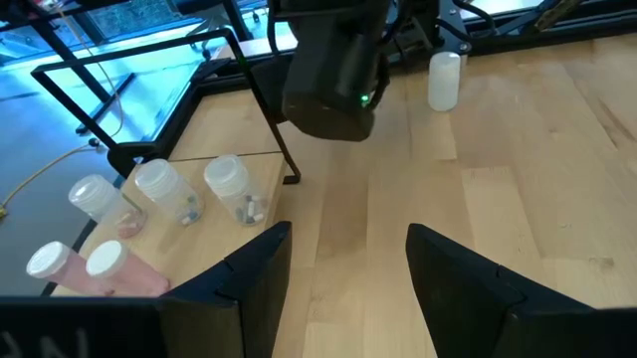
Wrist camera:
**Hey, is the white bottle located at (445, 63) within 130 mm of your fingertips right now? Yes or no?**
no

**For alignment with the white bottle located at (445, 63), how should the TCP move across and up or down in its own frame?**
123 mm to the right, 58 mm up

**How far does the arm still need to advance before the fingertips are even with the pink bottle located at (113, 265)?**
88 mm

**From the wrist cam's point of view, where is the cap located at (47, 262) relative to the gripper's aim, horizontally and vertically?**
209 mm to the left, 78 mm down

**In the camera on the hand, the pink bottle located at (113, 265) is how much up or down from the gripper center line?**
72 mm down

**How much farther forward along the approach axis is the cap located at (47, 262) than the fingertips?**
99 mm

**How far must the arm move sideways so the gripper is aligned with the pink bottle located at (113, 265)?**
152 mm to the left

